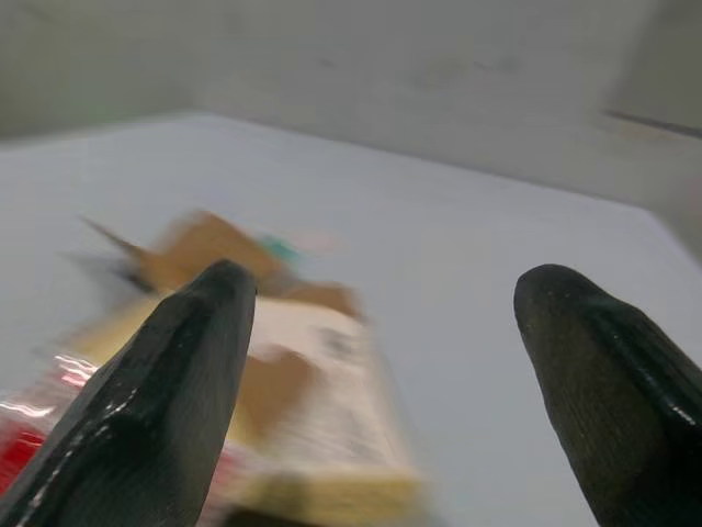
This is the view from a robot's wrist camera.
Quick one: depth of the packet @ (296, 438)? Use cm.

Around 16.6 centimetres.

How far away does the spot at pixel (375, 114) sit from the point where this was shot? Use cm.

Around 86.5 centimetres.

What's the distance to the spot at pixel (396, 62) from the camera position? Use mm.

Around 843 millimetres.

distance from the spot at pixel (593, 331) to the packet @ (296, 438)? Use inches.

Around 4.9 inches.

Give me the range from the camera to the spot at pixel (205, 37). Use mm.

Around 862 millimetres.

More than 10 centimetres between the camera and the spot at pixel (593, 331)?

No.

